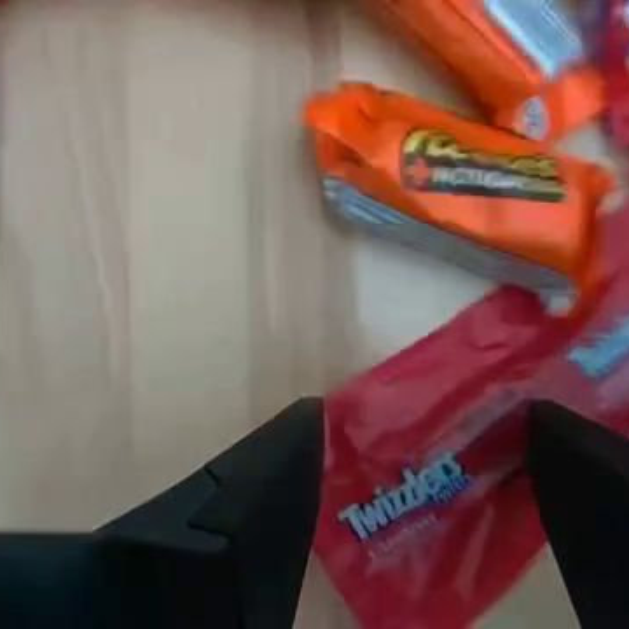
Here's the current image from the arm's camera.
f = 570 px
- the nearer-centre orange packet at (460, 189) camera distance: 0.113 metres
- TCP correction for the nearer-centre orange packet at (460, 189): 0.006 metres right; 0.040 metres up
